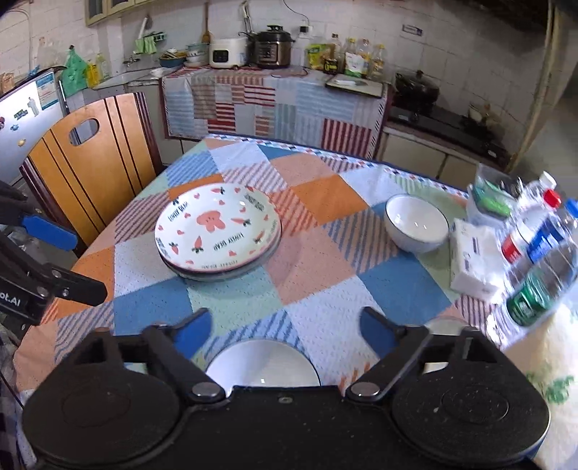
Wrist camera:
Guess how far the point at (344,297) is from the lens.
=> 0.378 m
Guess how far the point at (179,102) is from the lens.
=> 1.407 m
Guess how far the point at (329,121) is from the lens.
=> 1.245 m
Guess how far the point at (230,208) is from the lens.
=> 0.461 m
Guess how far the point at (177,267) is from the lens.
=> 0.346 m
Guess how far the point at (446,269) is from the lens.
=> 0.413 m
